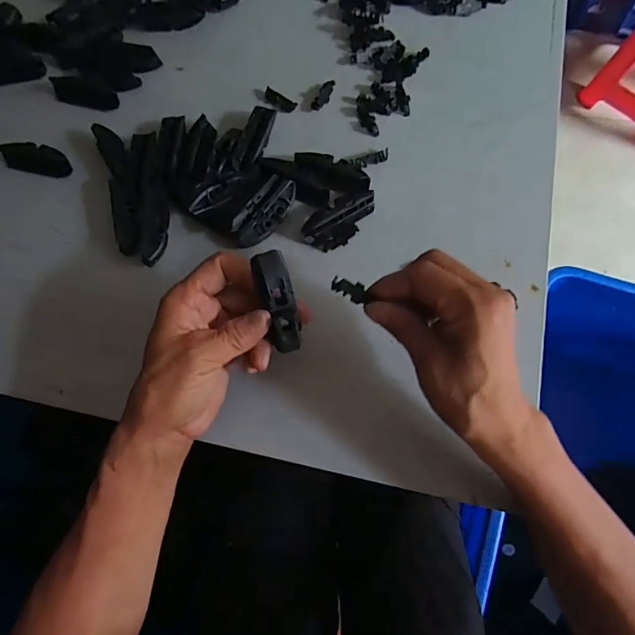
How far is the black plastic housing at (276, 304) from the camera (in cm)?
27.3
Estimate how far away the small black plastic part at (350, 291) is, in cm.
27.4
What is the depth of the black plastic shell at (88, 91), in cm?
42.3
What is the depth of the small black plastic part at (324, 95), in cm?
41.6
